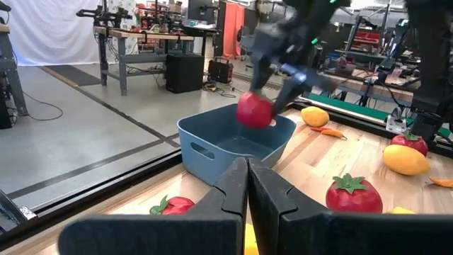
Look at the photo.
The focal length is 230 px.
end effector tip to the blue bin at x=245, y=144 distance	38.3 cm
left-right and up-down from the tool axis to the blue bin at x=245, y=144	right: 2.7 cm, then down: 14.2 cm
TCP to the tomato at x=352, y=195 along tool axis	14.8 cm
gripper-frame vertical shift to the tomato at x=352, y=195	down: 12.3 cm
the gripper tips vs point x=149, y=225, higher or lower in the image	higher
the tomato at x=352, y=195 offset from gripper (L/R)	right: 14.8 cm
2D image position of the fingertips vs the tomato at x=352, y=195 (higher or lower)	higher
